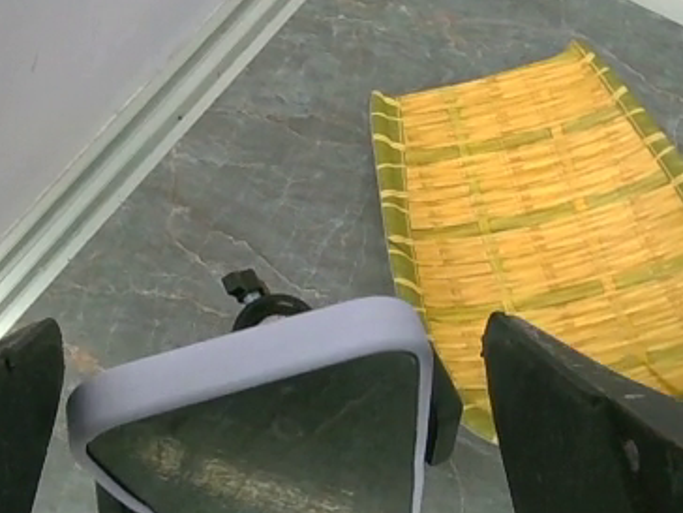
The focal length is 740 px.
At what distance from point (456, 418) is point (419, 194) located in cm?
21.9

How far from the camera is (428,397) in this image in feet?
0.55

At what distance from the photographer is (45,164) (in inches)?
17.95

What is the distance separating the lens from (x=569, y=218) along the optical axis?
40.7 centimetres

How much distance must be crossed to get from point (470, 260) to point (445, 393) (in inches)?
8.65

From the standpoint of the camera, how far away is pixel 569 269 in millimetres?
399

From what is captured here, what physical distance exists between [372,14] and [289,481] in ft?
1.19

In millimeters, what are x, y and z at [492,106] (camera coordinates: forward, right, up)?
(419, 84, 84)

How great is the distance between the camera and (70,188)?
1.448 feet

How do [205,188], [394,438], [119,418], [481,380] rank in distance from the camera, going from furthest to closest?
[205,188]
[481,380]
[394,438]
[119,418]

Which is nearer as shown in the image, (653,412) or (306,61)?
(653,412)

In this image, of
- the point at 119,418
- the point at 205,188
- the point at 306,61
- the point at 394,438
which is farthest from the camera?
the point at 306,61

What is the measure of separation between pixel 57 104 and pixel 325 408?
35.5 centimetres

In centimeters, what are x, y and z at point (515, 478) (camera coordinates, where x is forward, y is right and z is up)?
(13.5, 3.1, -4.0)

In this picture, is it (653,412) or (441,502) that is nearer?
(653,412)

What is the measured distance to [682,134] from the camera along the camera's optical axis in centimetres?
43.7

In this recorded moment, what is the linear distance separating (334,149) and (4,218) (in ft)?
0.69

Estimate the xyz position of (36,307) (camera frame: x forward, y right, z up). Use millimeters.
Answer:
(402, -172, -29)

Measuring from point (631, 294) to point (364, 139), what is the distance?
0.17 m

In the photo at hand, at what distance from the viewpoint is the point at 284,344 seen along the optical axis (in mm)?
138

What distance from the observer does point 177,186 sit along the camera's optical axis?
430 mm

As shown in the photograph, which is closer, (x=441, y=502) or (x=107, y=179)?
(x=441, y=502)

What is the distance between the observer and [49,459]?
0.37 m
